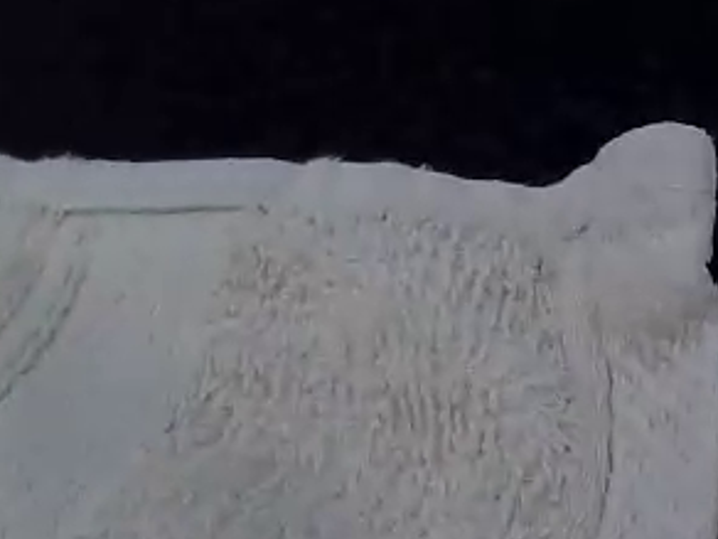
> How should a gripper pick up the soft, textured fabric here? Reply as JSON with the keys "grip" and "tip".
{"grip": "gentle pinch on a raised fold or edge", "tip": "lift slowly so the loops don't snag"}
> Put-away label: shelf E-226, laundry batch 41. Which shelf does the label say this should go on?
Shelf E-226
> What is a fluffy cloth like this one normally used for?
Drying or wiping things
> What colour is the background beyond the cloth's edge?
The background is black.
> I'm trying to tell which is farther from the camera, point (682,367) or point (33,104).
point (33,104)
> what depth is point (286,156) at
17.2 centimeters
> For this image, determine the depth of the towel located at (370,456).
13.8 centimeters
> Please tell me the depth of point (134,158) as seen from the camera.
18.1 centimeters
